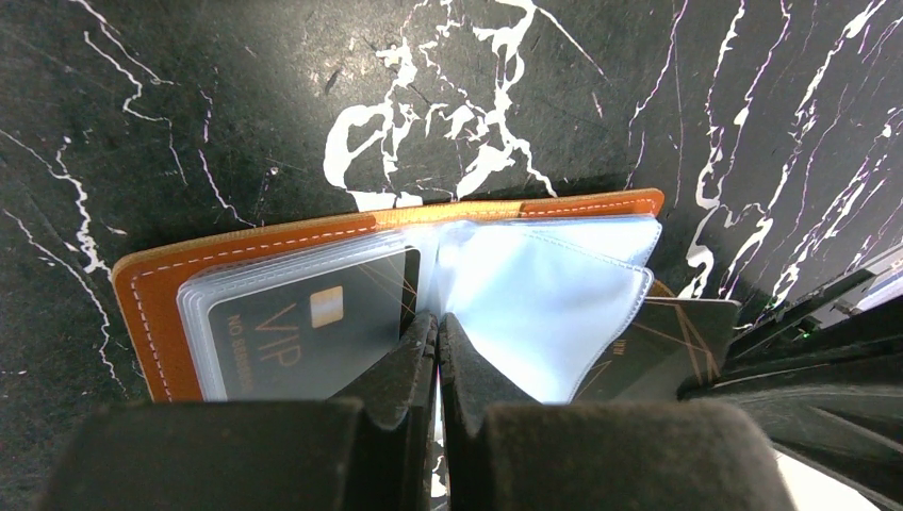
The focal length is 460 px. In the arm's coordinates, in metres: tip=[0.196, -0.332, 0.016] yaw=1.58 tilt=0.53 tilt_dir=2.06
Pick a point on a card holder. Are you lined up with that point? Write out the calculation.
Card holder: at (154, 270)
Going straight down, the gripper lands at: (432, 310)
Offset right in the picture: about -0.068 m
Offset up in the picture: about 0.045 m
Picture right, in the arm's axes = (cos(yaw), sin(yaw)) = (cos(1.58), sin(1.58)) = (-0.009, 1.000)
Picture up, in the arm's axes = (-sin(yaw), cos(yaw)) = (-1.000, -0.009)
Move = offset right * picture right + offset up * picture up = -0.068 * (-0.009, 1.000) + 0.045 * (-1.000, -0.009) = (-0.044, -0.068) m
New position = tip + move = (0.196, -0.332) + (-0.044, -0.068) = (0.152, -0.400) m
Distance to move = sqrt((-0.044)^2 + (-0.068)^2) = 0.081 m
Lined up (within 0.02 m)? 0.081 >= 0.02, so no
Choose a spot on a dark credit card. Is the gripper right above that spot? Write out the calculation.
Dark credit card: at (306, 332)
Going straight down, the gripper lands at: (432, 310)
Offset right in the picture: about -0.041 m
Offset up in the picture: about 0.019 m, ignoring height (the point only appears below the landing spot because of the viewpoint)
Picture right, in the arm's axes = (cos(yaw), sin(yaw)) = (cos(1.58), sin(1.58)) = (-0.009, 1.000)
Picture up, in the arm's axes = (-sin(yaw), cos(yaw)) = (-1.000, -0.009)
Move = offset right * picture right + offset up * picture up = -0.041 * (-0.009, 1.000) + 0.019 * (-1.000, -0.009) = (-0.019, -0.041) m
New position = tip + move = (0.196, -0.332) + (-0.019, -0.041) = (0.177, -0.373) m
Distance to move = sqrt((-0.019)^2 + (-0.041)^2) = 0.045 m
Lined up (within 0.02 m)? 0.045 >= 0.02, so no
